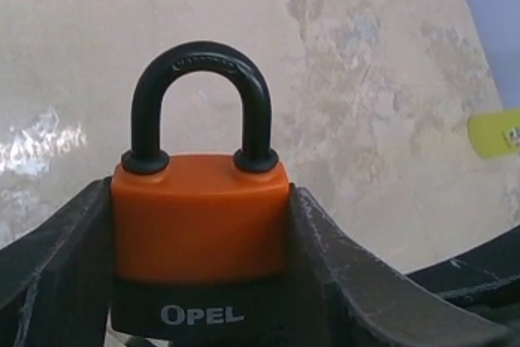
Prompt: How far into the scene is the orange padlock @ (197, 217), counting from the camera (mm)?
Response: Maybe 132 millimeters.

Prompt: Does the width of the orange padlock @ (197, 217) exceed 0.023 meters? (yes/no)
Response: yes

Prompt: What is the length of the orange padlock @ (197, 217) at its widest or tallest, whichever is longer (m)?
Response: About 0.069 meters, I think.

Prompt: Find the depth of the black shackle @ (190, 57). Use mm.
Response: About 129 millimeters from the camera.

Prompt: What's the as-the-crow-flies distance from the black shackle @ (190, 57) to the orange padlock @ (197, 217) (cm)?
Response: approx 3.6 centimeters

